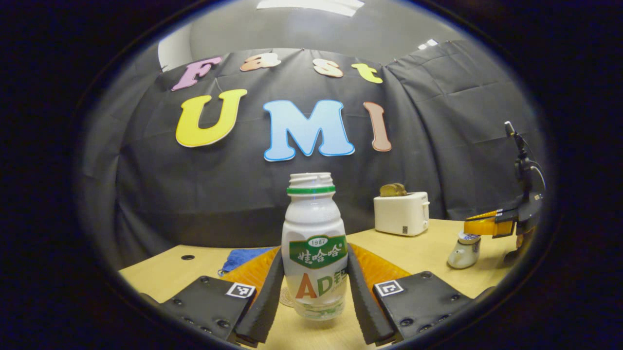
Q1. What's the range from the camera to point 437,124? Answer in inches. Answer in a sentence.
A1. Its depth is about 29.1in.

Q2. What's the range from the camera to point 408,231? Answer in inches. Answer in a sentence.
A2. Its depth is about 18.7in.

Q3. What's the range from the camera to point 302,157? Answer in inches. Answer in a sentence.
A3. Its depth is about 23.6in.

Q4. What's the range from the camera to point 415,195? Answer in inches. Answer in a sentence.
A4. Its depth is about 19.6in.

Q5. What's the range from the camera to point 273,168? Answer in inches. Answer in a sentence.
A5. Its depth is about 22.4in.

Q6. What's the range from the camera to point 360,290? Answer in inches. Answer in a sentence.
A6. Its depth is about 2.5in.

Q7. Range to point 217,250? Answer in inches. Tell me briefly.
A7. Close to 18.9in.

